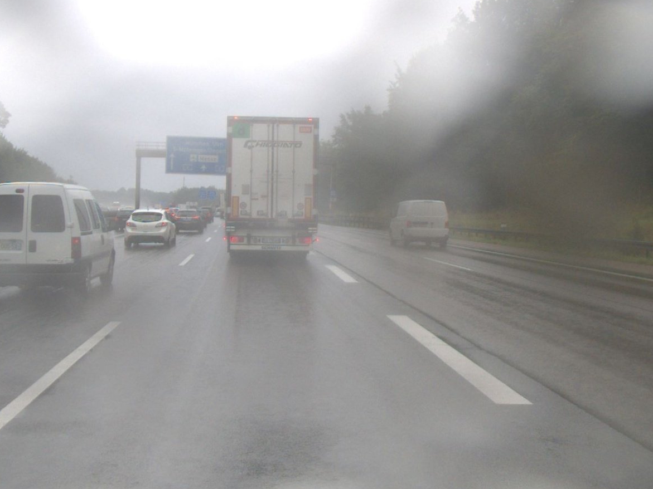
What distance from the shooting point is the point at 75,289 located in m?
14.2

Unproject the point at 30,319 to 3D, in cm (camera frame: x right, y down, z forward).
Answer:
(-467, 113, 1405)

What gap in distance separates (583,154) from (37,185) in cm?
5077

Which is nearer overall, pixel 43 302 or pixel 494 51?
pixel 43 302

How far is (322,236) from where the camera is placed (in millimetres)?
25263

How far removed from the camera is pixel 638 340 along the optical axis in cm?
1139

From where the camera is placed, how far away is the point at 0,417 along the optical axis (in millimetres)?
6413

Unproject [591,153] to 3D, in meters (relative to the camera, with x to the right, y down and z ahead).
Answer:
(16.28, -5.33, 56.06)

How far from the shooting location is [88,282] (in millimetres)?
14506

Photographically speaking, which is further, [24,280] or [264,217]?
[264,217]

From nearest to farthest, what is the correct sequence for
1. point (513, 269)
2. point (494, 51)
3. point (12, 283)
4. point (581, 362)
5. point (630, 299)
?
point (581, 362), point (12, 283), point (630, 299), point (513, 269), point (494, 51)

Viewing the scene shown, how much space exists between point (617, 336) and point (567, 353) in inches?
68.3

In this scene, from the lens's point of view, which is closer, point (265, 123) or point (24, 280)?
point (24, 280)

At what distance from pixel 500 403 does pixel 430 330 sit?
4285 millimetres

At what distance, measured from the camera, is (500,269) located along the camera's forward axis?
24.5 metres

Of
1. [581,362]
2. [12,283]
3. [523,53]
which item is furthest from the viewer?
[523,53]

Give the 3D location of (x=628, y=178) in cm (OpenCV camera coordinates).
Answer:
(1926, -404, 5860)

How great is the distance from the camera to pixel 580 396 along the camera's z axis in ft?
25.5

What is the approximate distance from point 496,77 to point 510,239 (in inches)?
815

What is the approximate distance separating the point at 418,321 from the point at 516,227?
1685 inches

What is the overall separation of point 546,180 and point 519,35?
51.1 ft

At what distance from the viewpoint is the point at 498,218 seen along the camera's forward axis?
6389 centimetres

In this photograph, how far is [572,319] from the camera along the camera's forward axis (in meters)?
13.6
